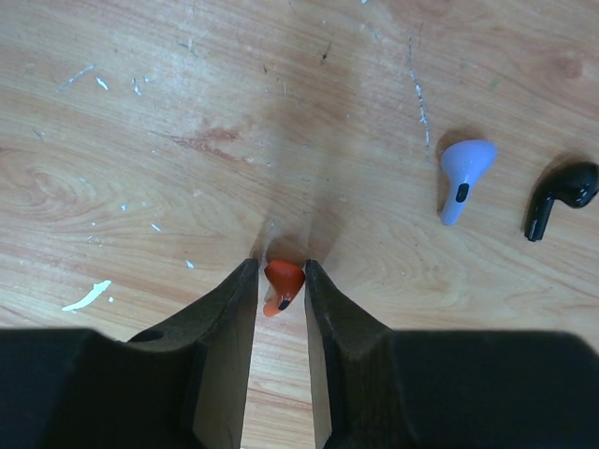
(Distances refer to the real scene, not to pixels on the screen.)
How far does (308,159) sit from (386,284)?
6.7 centimetres

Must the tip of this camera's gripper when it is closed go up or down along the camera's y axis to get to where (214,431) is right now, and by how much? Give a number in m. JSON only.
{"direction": "down", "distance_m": 0.025}

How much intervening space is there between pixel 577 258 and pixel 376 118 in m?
0.104

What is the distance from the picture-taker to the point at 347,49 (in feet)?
0.347

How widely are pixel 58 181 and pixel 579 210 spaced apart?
0.193 meters

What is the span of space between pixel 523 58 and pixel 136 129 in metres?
0.122

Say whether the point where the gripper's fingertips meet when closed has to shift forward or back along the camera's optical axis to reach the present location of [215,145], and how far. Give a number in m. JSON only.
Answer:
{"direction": "back", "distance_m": 0.026}

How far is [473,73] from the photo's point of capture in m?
0.108

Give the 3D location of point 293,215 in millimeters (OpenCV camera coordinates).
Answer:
(-1, -2, 138)

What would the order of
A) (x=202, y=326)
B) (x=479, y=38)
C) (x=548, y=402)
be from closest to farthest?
(x=548, y=402), (x=202, y=326), (x=479, y=38)

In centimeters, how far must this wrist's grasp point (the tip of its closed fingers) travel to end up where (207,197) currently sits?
4.2

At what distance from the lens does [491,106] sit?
0.372 feet

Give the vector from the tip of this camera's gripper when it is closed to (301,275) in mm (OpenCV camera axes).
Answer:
(9, 2, 0)

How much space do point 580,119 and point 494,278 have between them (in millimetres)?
68

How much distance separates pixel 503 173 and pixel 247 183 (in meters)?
0.090

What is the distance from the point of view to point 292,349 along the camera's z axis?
181mm

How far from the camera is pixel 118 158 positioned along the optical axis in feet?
0.417

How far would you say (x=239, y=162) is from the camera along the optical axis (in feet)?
0.416

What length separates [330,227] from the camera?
0.461ft

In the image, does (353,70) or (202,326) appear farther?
(353,70)

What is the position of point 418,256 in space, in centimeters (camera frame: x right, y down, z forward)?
(4.9, 1.4, 14.7)

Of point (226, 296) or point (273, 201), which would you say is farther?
point (273, 201)

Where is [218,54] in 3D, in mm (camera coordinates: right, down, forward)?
(-23, -50, 108)

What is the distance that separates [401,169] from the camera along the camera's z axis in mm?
126

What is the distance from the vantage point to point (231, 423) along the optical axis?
0.304 ft

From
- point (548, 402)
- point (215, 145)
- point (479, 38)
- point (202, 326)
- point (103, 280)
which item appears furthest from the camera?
point (103, 280)

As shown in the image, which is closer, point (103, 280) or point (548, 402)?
point (548, 402)
